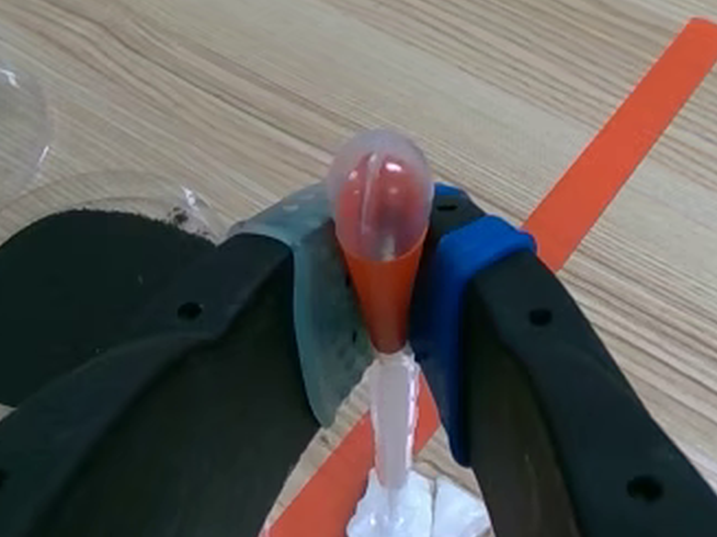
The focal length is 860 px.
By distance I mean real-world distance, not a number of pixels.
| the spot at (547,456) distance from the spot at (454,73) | 27.9 centimetres |
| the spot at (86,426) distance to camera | 7.4 centimetres |
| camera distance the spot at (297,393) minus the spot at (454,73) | -22.7 centimetres |
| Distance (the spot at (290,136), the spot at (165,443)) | 25.0 centimetres |
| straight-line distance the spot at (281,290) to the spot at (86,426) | 3.1 centimetres |
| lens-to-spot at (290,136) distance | 32.2 centimetres |
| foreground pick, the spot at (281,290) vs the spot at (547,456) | the spot at (547,456) |
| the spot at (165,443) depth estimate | 8.1 centimetres |
